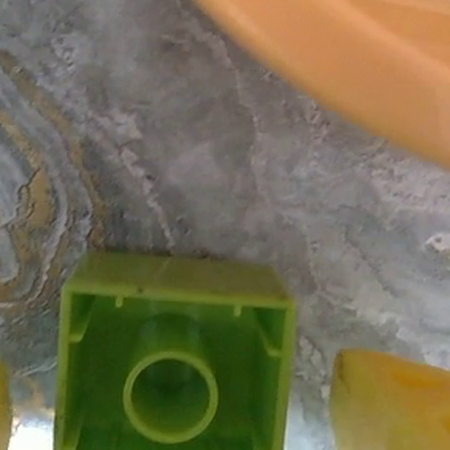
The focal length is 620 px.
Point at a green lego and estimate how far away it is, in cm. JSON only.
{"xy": [178, 346], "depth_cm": 8.6}
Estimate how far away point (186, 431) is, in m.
0.086
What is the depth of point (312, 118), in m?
0.104
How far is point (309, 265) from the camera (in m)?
0.106
